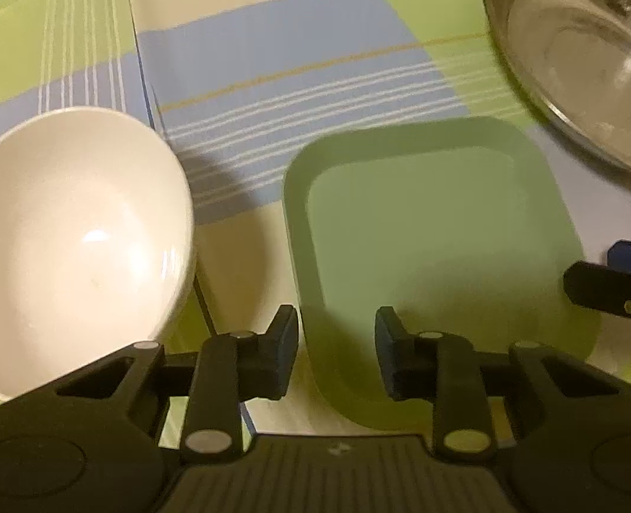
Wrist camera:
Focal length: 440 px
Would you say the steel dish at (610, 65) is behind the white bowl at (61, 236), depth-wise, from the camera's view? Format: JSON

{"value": true}

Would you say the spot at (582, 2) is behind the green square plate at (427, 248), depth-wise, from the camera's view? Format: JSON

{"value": true}

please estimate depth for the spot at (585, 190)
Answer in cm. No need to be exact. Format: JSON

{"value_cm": 21}

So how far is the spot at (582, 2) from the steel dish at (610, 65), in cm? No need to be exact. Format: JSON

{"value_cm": 6}

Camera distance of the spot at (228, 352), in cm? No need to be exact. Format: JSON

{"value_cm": 10}

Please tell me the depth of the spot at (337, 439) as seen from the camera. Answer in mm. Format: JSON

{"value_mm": 65}

